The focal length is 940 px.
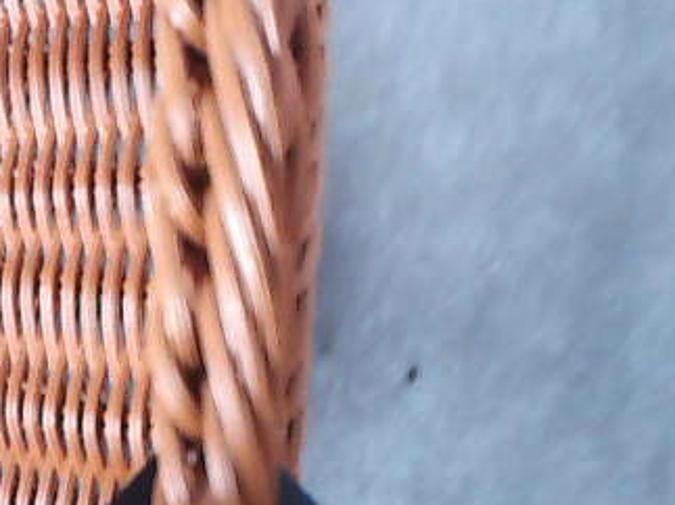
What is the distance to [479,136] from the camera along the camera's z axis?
0.24 m

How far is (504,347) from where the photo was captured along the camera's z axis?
225mm

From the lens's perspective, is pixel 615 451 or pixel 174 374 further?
pixel 615 451

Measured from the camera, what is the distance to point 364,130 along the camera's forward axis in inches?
9.90

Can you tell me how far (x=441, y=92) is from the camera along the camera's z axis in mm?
246

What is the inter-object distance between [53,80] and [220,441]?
0.12m

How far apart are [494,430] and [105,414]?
0.305 ft

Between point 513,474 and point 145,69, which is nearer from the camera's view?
point 145,69

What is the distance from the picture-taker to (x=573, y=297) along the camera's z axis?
0.22 metres

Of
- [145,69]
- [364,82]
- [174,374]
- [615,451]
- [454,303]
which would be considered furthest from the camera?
[364,82]

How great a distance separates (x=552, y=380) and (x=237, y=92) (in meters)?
0.14

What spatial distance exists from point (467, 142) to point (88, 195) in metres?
0.10

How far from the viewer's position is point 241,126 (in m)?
0.10

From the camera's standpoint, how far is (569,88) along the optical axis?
234 mm

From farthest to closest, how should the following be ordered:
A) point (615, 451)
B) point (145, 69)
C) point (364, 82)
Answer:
point (364, 82)
point (615, 451)
point (145, 69)

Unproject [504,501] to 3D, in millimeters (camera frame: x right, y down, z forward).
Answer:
(37, 56, 216)

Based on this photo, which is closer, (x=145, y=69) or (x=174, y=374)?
(x=174, y=374)

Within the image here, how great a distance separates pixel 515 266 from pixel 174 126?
0.14 meters

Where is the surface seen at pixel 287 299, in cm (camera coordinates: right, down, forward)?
(-0.5, 0.5, 10.3)

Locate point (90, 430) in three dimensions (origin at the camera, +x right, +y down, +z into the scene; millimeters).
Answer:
(-47, 34, 174)

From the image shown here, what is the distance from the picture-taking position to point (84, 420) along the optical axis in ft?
0.58

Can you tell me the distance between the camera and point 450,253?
23.5 centimetres

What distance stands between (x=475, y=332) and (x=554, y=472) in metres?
0.04
